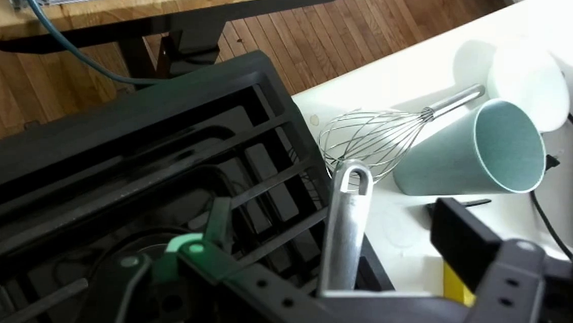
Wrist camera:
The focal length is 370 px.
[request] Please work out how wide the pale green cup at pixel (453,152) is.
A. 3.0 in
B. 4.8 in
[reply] A
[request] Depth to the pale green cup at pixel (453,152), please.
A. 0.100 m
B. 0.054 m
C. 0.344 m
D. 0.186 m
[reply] C
